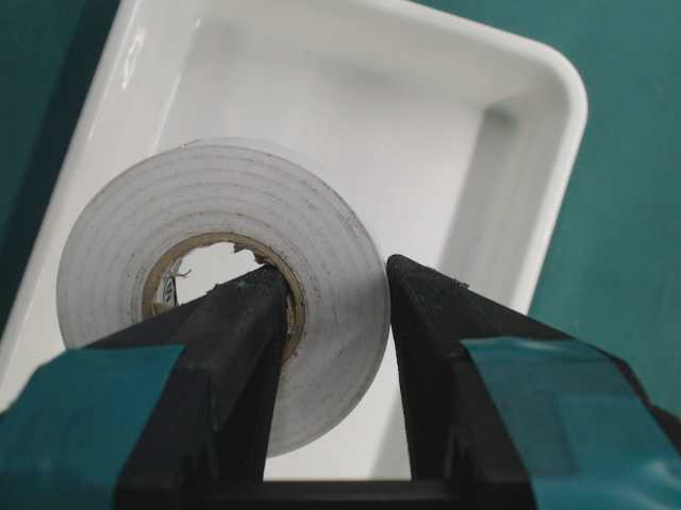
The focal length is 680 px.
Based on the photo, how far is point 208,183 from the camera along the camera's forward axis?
0.140 m

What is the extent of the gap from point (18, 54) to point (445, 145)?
0.231 meters

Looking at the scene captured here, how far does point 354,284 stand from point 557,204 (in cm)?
19.7

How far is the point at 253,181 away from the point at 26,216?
10.08 inches

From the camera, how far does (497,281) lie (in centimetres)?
32.8

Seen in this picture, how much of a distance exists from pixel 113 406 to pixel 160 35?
0.938ft

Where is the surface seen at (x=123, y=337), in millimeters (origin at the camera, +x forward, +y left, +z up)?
(105, 32, -14)

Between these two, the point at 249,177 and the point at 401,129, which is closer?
the point at 249,177

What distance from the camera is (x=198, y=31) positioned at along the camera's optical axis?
0.357 meters

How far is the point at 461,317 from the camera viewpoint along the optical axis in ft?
0.383

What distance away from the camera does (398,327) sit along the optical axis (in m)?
0.145

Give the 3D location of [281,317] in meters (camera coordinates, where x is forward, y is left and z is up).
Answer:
(0.148, 0.011, -0.015)

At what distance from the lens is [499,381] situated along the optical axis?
9.1cm

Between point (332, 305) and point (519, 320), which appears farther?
point (332, 305)

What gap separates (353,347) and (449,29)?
21.5 centimetres

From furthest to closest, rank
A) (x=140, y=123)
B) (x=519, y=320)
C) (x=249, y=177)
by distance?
1. (x=140, y=123)
2. (x=249, y=177)
3. (x=519, y=320)

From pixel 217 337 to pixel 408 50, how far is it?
0.862ft

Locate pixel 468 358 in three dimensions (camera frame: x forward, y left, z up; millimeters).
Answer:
(97, -20, -16)

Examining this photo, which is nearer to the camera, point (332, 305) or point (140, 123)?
point (332, 305)

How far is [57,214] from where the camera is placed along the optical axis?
31.5cm

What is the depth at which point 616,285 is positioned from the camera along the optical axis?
1.153 feet

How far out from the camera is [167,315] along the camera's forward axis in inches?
4.65

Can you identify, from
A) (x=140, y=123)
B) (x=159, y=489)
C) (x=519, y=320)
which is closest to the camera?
(x=159, y=489)
